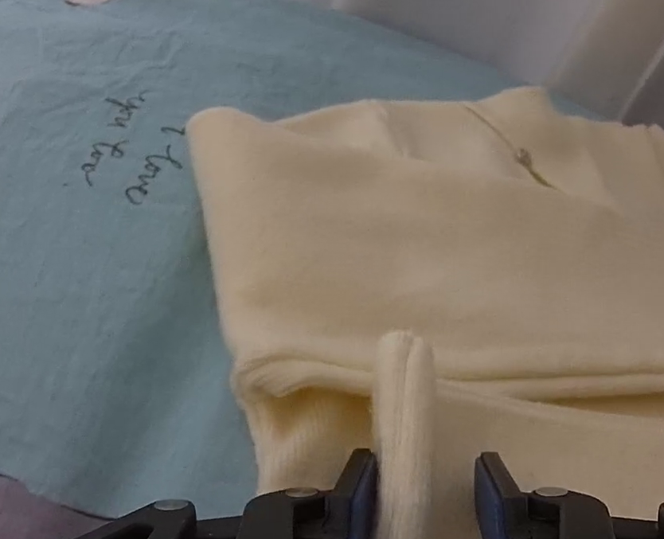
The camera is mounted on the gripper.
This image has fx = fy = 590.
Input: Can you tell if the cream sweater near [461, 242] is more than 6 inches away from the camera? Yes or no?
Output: Yes.
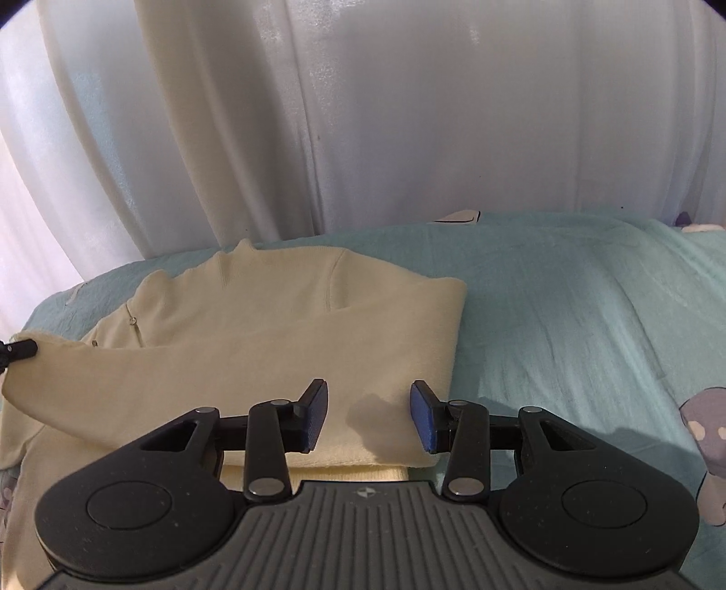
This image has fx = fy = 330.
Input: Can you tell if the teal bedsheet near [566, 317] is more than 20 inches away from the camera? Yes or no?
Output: No.
